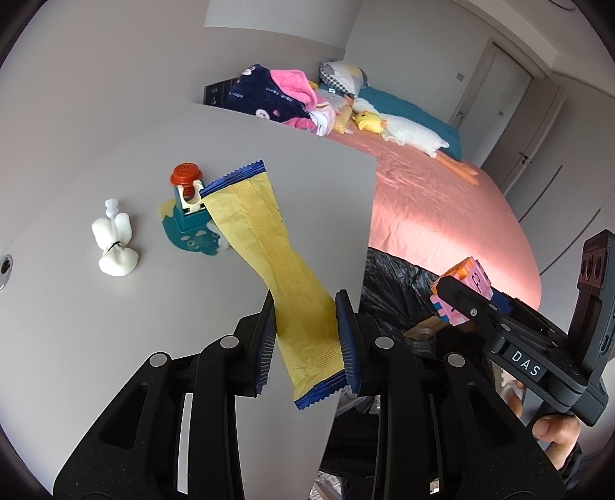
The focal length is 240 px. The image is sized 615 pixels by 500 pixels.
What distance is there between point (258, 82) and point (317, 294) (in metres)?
0.667

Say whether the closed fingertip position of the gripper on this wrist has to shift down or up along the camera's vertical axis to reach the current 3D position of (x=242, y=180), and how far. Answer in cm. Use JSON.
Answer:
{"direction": "up", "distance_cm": 7.2}

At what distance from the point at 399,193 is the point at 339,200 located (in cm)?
76.0

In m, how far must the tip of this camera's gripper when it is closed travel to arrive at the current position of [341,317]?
0.033

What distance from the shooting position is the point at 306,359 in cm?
10.6

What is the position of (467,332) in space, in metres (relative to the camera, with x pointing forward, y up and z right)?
(0.407, -0.190, 0.346)

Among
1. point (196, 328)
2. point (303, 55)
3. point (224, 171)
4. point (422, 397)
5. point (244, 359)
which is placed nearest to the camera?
point (422, 397)

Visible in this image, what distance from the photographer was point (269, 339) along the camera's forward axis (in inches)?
3.67

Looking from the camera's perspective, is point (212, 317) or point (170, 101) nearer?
point (212, 317)

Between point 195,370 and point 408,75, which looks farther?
point 408,75

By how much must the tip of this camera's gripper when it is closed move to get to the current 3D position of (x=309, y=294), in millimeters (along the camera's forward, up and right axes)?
(-12, 10, 1)

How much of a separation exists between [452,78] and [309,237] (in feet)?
10.376

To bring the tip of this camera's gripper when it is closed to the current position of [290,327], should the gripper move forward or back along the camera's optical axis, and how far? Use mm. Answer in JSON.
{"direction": "back", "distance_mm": 19}

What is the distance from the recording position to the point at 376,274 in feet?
1.453

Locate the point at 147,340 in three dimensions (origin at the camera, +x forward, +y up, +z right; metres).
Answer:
(0.162, -0.084, -0.143)

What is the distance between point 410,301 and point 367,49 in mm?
2901

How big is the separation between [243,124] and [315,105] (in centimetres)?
29.9

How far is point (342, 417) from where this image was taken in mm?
383

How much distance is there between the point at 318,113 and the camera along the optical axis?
2.777 ft

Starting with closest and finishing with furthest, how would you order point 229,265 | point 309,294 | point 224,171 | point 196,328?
1. point 309,294
2. point 196,328
3. point 229,265
4. point 224,171

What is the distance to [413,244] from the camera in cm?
96.0

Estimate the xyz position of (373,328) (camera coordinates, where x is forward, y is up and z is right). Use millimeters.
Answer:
(89, -33, 26)

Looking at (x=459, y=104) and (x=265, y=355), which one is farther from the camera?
(x=459, y=104)

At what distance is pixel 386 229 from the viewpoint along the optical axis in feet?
3.115

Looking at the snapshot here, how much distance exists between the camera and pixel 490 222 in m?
1.138

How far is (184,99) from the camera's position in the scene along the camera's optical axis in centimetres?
45.0

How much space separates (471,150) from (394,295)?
424.8cm
